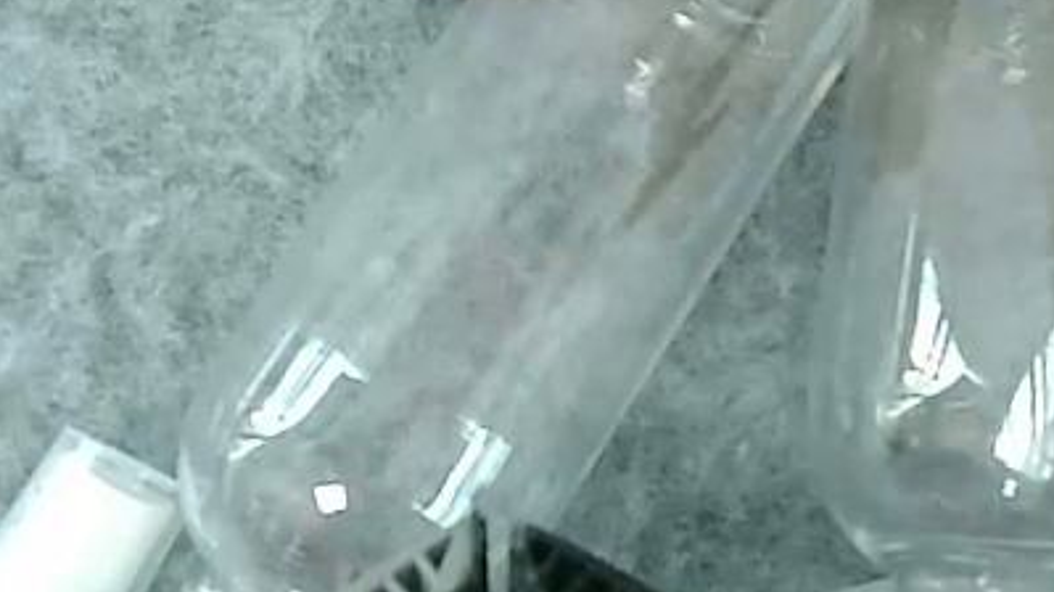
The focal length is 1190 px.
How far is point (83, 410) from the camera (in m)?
0.167
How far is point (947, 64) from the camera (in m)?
0.157
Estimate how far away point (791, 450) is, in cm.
17.0
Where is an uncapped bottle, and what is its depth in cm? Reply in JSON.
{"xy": [519, 244], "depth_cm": 16.5}
